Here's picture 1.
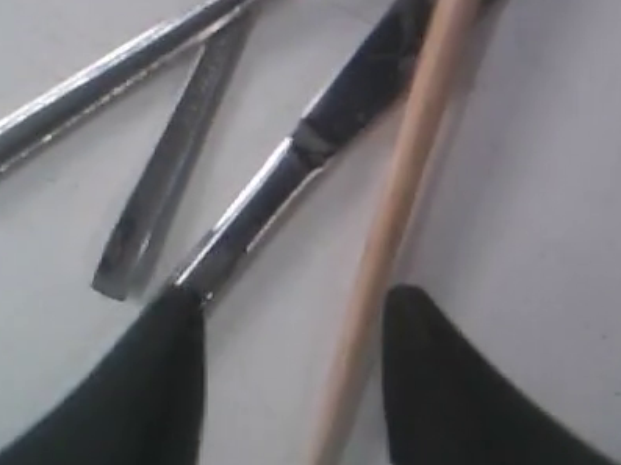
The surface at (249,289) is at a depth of 18 centimetres.
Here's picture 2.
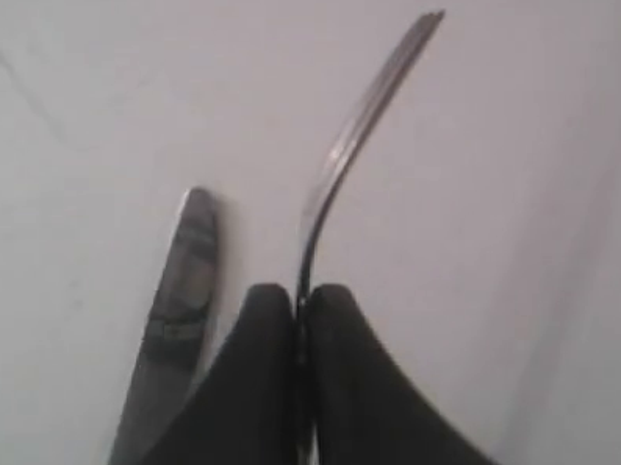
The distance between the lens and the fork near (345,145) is 23 centimetres.
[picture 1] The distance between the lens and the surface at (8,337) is 19 centimetres.
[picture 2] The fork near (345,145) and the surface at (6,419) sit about 13 centimetres from each other.
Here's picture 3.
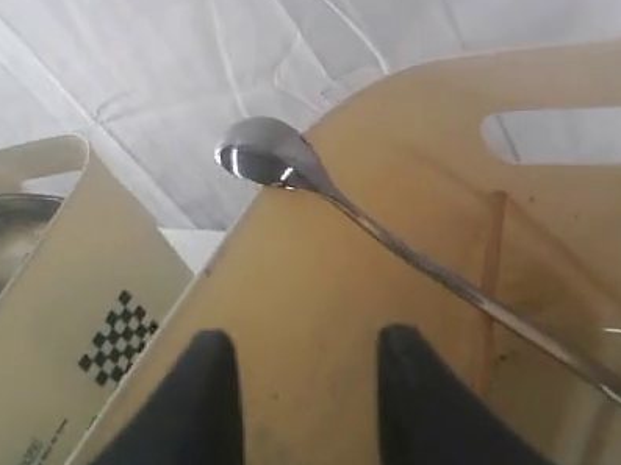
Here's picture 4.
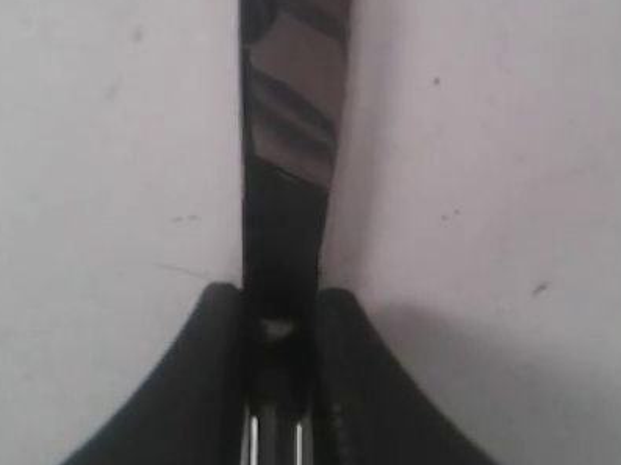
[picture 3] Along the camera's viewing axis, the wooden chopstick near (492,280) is 36 centimetres out.
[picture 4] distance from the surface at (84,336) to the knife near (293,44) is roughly 6 centimetres
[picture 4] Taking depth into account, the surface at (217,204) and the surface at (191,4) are 3 centimetres apart.
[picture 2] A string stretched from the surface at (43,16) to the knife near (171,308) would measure 10 centimetres.
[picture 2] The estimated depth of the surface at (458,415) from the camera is 22 centimetres.
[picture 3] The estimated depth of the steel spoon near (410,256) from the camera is 33 centimetres.
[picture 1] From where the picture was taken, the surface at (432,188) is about 17 centimetres away.
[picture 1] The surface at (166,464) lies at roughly 11 centimetres from the camera.
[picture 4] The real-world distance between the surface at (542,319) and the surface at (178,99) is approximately 7 centimetres.
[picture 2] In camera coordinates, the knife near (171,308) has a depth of 22 centimetres.
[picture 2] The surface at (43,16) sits 24 centimetres from the camera.
